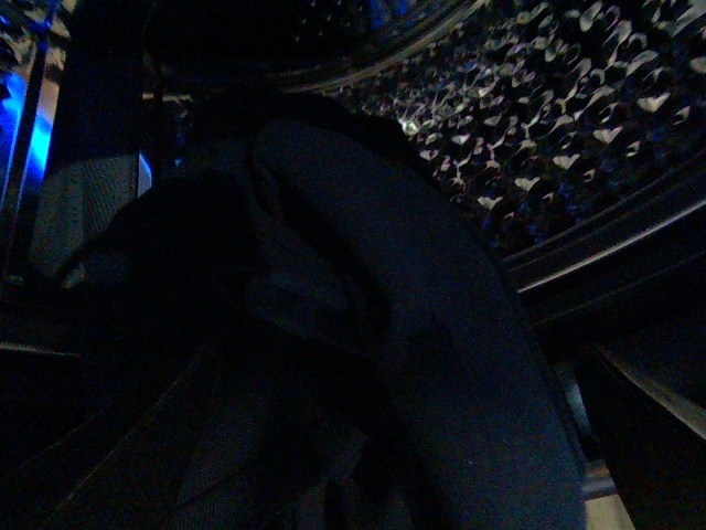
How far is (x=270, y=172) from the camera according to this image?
0.19 meters

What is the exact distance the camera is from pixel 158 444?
7.7 centimetres

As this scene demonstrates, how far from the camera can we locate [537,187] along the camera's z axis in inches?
13.58

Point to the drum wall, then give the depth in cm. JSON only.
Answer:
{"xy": [563, 133], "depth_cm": 34.7}

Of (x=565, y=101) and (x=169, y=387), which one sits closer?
(x=169, y=387)

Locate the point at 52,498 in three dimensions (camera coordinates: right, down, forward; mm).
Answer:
(-40, 30, 59)

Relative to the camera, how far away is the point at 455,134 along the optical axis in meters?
0.43

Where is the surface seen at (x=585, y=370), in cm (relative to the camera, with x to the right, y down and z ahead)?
(5.2, 2.2, 9.7)

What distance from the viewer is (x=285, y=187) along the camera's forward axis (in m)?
0.18

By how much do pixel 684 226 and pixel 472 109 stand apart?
26.1cm

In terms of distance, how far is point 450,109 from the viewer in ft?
1.46

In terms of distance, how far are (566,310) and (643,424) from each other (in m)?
0.16

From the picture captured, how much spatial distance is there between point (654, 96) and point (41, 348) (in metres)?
0.39

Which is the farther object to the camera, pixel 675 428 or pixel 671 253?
pixel 671 253

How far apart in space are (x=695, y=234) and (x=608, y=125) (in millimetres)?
157

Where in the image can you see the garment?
(419, 331)

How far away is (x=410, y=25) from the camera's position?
47.8cm

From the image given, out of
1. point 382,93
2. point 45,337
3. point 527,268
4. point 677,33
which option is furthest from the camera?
point 382,93

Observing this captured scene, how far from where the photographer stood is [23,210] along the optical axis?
21.7 cm
